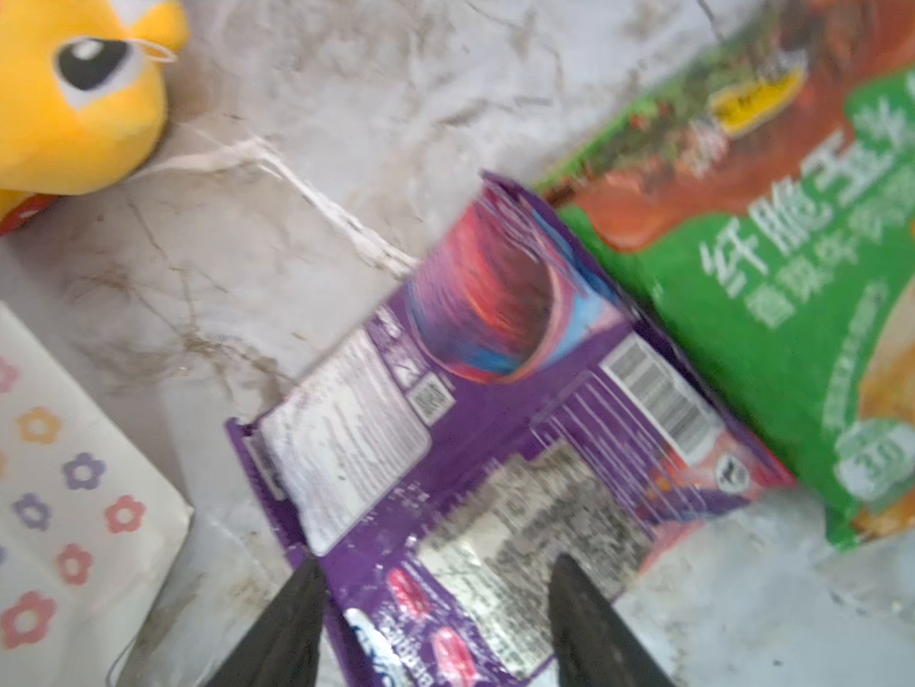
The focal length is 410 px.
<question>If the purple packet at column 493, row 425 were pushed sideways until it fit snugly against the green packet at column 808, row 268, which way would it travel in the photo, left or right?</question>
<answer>Right</answer>
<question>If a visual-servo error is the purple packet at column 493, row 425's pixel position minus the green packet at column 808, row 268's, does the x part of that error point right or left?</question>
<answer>Left</answer>
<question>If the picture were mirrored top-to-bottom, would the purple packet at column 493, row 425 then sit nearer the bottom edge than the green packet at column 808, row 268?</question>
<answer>No</answer>
